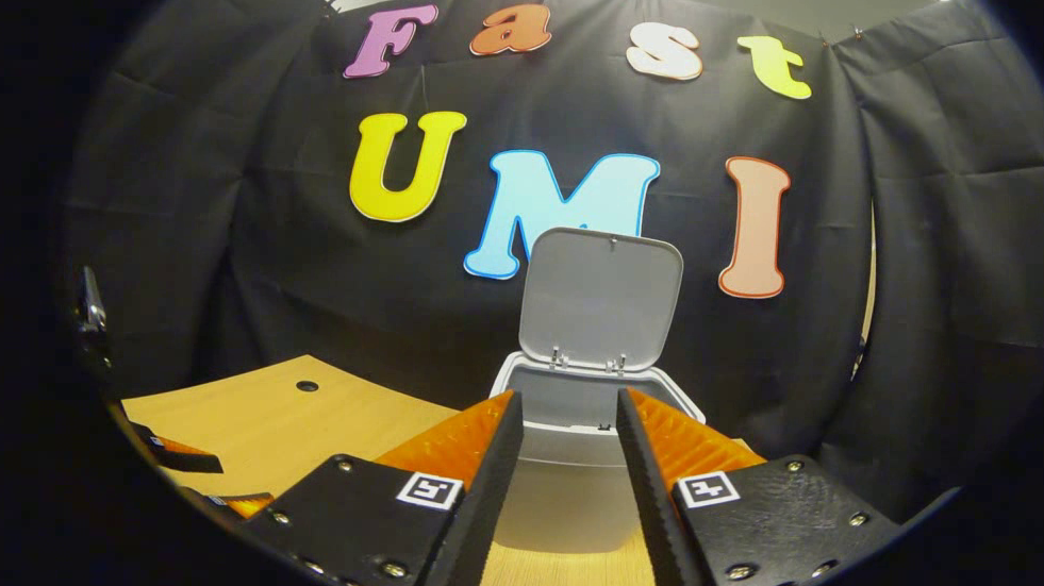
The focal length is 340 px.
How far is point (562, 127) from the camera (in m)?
0.68
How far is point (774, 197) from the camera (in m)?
0.65
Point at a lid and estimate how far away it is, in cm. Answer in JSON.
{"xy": [601, 284], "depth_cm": 40.5}
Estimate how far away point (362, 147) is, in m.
0.68
